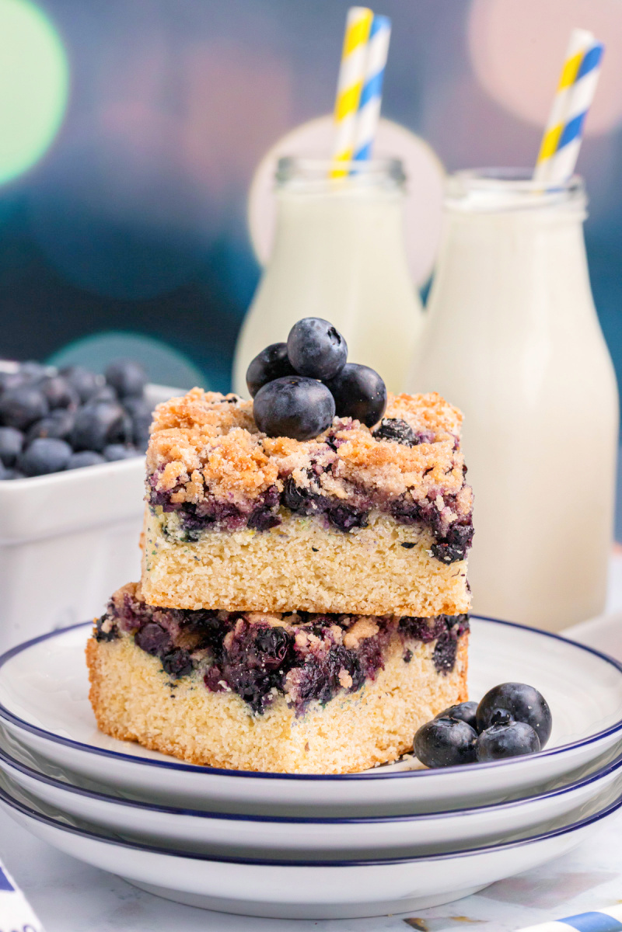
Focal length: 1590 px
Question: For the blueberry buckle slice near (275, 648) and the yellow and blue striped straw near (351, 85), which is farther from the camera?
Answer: the yellow and blue striped straw

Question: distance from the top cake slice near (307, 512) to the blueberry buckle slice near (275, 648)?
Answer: 3 centimetres

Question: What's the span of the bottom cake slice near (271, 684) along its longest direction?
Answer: 9 centimetres

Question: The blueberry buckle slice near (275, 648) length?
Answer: 8 centimetres

